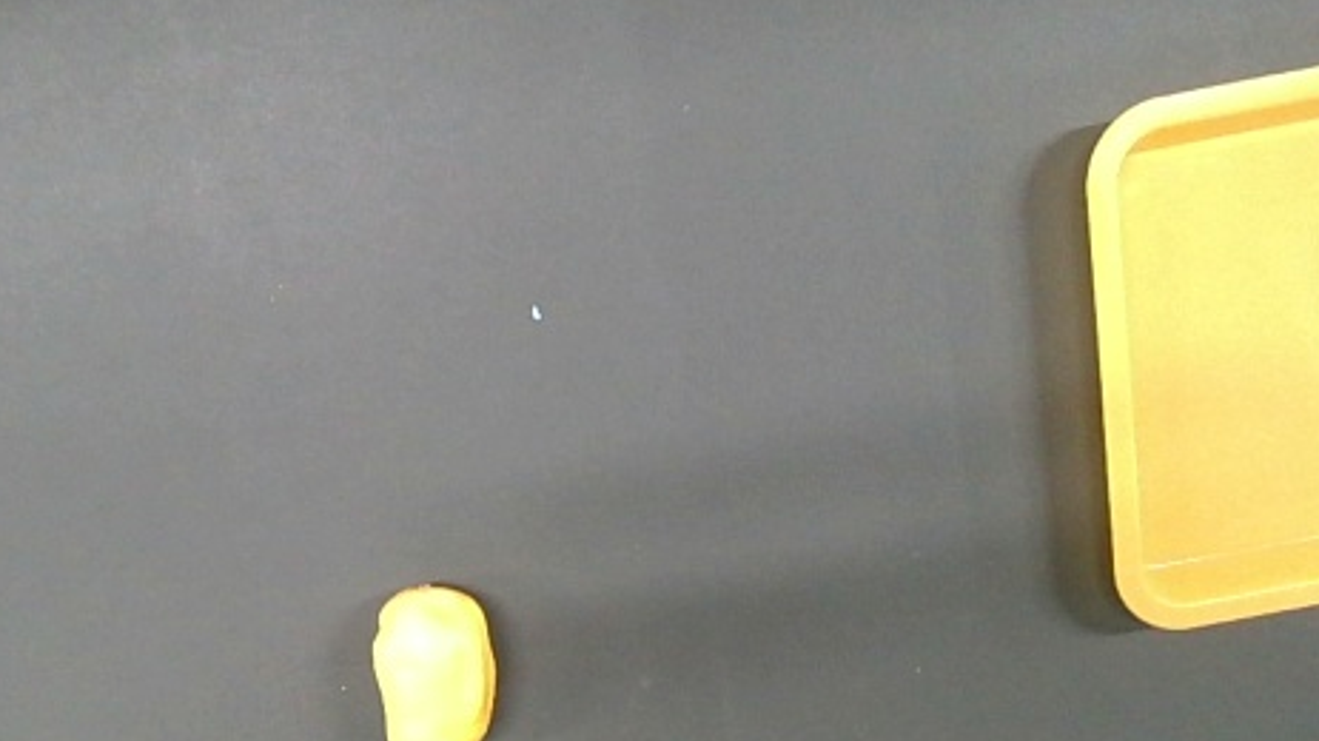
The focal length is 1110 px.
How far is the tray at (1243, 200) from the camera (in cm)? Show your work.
Actual span: about 26.4 cm
Edge pixels: (1243, 84), (1243, 617)
Span in the image = 617 - 84 = 533 px
Distance from the camera = focal length * actual span / span in the image = 1110 * 26.4 / 533 = 55.0 cm
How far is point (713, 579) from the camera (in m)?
0.58
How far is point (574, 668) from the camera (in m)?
0.59
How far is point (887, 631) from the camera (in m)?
0.59
